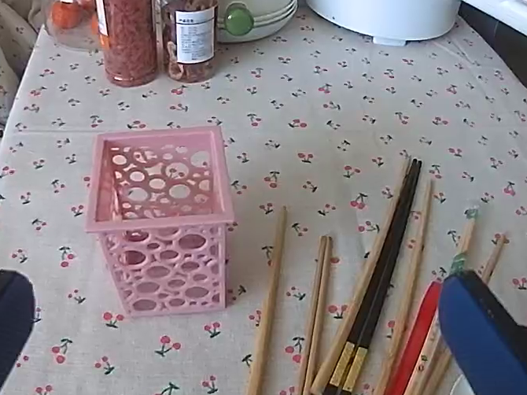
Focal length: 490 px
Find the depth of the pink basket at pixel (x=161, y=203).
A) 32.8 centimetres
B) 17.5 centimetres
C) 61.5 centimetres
A) 32.8 centimetres
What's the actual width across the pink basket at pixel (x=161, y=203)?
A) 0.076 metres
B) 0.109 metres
A) 0.076 metres
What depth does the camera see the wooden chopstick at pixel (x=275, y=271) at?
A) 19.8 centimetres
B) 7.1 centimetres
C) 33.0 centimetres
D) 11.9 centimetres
C) 33.0 centimetres
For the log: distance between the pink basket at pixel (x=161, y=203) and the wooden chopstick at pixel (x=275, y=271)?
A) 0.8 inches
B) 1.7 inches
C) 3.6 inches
C) 3.6 inches
